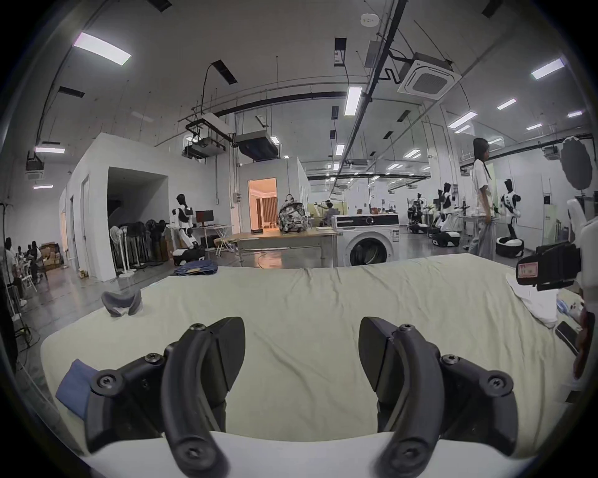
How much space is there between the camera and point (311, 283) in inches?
30.07

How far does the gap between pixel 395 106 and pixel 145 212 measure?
971.9cm

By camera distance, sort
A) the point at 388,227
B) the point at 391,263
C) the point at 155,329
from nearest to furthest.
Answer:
the point at 155,329 < the point at 391,263 < the point at 388,227

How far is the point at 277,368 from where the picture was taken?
0.987 feet

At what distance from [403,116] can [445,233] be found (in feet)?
19.83

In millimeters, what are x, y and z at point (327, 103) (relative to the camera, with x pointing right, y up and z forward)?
(1099, 5228, 5485)

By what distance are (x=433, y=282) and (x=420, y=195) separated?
21.809ft

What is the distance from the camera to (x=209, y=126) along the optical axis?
3.81m

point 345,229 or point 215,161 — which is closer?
point 345,229

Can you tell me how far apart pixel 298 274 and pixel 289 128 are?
827.8 centimetres

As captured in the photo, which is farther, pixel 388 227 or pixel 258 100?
pixel 258 100

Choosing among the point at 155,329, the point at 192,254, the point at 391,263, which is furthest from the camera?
the point at 192,254

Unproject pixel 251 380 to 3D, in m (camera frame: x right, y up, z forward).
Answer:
(-0.091, -0.272, 0.264)

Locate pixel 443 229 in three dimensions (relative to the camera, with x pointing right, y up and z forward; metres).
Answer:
(3.519, 0.234, 3.395)

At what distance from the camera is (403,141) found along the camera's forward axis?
21.345 ft

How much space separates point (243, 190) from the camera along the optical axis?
647.6 cm

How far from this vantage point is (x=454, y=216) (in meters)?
3.31

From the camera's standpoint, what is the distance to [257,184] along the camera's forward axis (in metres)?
6.65

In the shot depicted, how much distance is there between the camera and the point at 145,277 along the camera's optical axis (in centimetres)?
260.8

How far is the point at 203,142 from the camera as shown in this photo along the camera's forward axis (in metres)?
4.48

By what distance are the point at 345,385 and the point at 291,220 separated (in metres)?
1.31

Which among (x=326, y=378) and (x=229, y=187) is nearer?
(x=326, y=378)

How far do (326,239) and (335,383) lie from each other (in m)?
1.26
